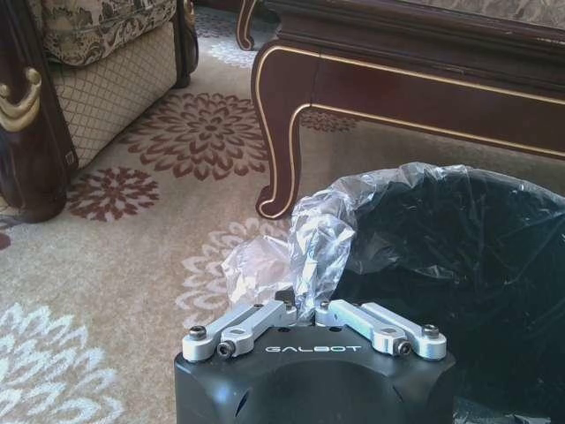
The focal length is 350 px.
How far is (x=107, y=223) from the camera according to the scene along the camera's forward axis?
2.636 ft

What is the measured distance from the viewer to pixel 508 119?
63.6 centimetres

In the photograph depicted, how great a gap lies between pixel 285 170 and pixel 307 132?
20.13 inches

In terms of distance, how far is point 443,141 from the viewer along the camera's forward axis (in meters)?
1.348

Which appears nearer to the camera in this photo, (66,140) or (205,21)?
(66,140)

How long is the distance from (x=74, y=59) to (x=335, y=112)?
1.853 ft

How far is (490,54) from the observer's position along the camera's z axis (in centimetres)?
57.0

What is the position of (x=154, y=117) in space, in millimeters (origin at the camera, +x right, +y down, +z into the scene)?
(-453, -347, 1197)

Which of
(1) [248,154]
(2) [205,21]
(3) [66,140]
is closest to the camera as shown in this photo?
(3) [66,140]

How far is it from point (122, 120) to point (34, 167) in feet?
1.203

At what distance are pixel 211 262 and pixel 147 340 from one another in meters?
0.207

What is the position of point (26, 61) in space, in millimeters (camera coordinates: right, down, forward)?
(-467, -281, 620)

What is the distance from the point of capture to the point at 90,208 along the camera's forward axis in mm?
831

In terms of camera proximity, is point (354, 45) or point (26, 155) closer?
point (354, 45)

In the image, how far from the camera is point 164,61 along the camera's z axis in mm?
1184

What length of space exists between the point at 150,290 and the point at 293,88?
480 millimetres

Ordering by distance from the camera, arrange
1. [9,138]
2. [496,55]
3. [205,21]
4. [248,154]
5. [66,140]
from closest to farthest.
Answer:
1. [496,55]
2. [9,138]
3. [66,140]
4. [248,154]
5. [205,21]

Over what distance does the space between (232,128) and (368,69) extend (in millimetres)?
682

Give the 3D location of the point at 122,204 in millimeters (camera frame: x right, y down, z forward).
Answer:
(-402, -32, 856)

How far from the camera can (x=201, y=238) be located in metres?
0.807

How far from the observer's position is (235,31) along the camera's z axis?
2129mm

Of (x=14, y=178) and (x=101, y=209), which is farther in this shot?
(x=101, y=209)

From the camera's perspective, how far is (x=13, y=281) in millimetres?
658
